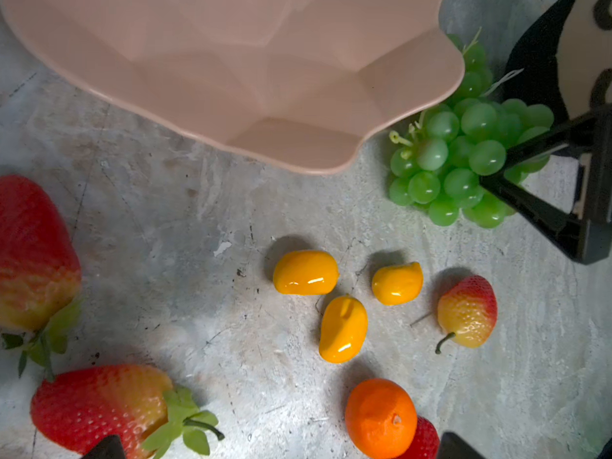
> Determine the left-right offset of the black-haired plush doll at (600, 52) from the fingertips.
right: 8.8in
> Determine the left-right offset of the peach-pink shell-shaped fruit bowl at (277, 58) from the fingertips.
left: 0.1in
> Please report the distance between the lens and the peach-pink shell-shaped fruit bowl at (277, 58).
approximately 7.6in
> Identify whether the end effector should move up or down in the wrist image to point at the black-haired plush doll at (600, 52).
up
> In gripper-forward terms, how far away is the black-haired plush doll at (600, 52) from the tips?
approximately 8.1in
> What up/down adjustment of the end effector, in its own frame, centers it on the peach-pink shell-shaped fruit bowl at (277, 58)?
up: 3.9in
